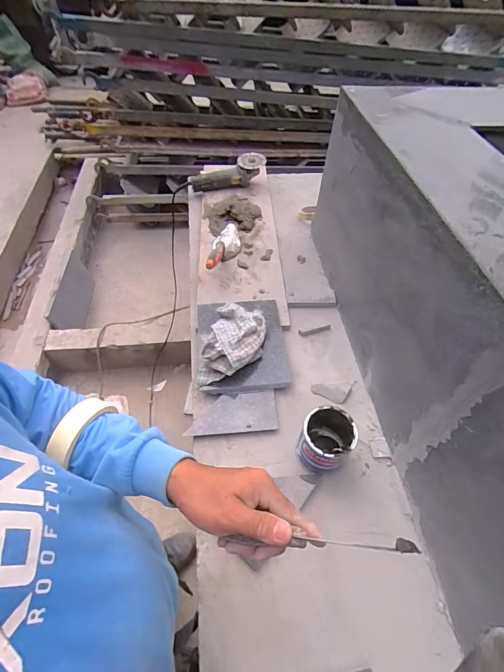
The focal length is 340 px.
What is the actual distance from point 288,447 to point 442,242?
0.506 meters

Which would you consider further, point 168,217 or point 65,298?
point 168,217

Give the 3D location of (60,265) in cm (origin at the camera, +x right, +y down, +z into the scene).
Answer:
(-109.0, -40.2, 195.2)

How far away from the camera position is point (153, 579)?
0.336m

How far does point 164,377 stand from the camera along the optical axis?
171.9 centimetres

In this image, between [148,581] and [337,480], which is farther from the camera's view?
[337,480]

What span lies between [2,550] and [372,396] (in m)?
0.752

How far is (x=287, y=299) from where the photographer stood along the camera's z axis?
0.997m

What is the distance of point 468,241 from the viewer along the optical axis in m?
0.491

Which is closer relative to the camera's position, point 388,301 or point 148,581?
point 148,581

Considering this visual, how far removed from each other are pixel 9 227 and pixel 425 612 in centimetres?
290.3

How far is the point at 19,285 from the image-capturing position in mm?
2241

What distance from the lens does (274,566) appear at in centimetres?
62.3

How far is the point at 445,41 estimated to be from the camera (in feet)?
6.841

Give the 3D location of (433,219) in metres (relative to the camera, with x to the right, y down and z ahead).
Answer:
(0.287, -0.184, 0.542)

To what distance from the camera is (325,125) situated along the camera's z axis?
224.4 cm

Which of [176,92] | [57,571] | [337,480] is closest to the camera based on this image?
[57,571]

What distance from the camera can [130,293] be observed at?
2073 millimetres

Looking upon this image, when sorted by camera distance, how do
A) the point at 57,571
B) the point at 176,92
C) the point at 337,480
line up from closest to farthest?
1. the point at 57,571
2. the point at 337,480
3. the point at 176,92

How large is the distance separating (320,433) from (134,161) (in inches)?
94.51

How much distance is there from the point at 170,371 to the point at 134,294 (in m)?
0.623

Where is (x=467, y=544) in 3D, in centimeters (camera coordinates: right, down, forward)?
(33.1, 32.1, 52.6)

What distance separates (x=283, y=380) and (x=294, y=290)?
0.322m
